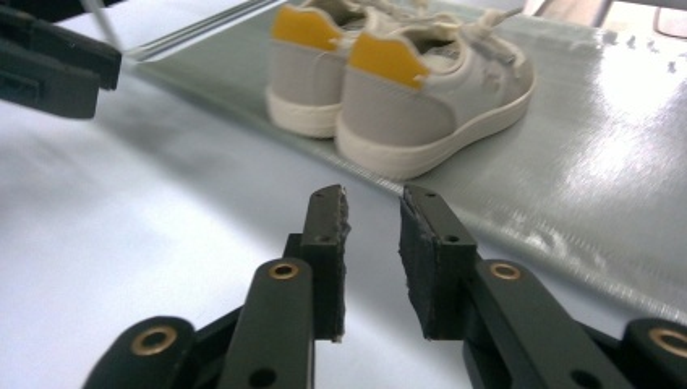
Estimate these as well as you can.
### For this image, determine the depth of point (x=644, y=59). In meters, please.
That's 0.275 meters.

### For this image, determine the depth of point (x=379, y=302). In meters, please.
That's 0.155 meters.

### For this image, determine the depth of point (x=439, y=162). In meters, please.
That's 0.201 meters.

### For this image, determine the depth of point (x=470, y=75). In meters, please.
That's 0.178 meters.

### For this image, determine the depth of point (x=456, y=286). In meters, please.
That's 0.075 meters.

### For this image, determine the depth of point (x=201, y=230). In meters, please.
That's 0.186 meters.

